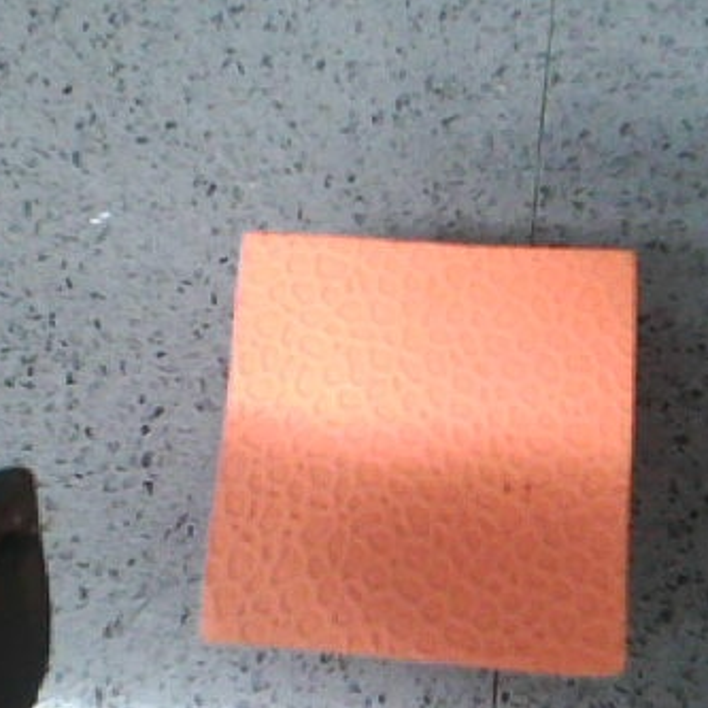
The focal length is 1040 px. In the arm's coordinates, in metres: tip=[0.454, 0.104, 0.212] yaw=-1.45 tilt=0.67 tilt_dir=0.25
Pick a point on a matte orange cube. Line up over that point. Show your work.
Matte orange cube: pixel (426, 449)
Going straight down, the gripper lands at: (422, 542)
Gap right in the image ≈ 0.002 m
Gap up in the image ≈ 0.013 m
Image right, in the arm's axes = (cos(yaw), sin(yaw)) = (cos(-1.45), sin(-1.45)) = (0.121, -0.993)
Image up, in the arm's axes = (-sin(yaw), cos(yaw)) = (0.993, 0.121)
Move = gap right * image right + gap up * image up = 0.002 * (0.121, -0.993) + 0.013 * (0.993, 0.121) = (0.013, 0.000) m
Target = tip + move = (0.454, 0.104) + (0.013, 0.000) = (0.467, 0.104) m
Distance to move = sqrt(0.013^2 + 0.000^2) = 0.013 m
Already lined up (within 0.02 m)? 0.013 < 0.02, so yes
